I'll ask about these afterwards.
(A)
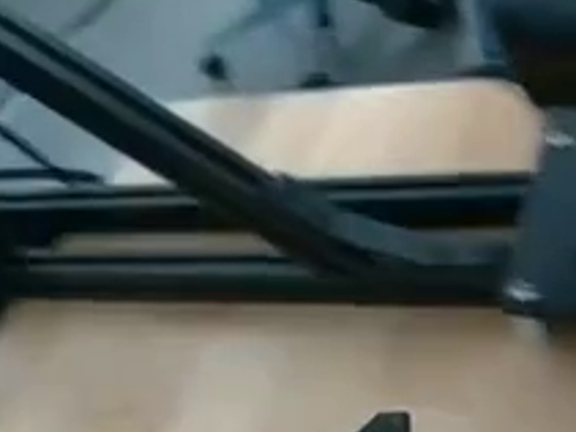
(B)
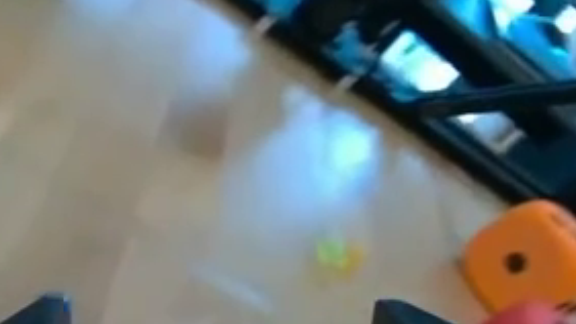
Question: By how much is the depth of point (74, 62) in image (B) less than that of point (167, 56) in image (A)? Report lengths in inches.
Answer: 90.5 inches.

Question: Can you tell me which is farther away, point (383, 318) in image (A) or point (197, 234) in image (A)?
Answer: Point (197, 234) in image (A).

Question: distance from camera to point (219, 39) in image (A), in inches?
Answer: 106.2 inches.

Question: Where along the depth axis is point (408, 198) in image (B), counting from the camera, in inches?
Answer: 25.6 inches.

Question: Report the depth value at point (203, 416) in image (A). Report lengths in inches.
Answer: 15.6 inches.

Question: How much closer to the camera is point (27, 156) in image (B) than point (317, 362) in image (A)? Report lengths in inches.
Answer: 2.3 inches.

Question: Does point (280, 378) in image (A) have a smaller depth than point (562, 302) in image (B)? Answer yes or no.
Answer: Yes.

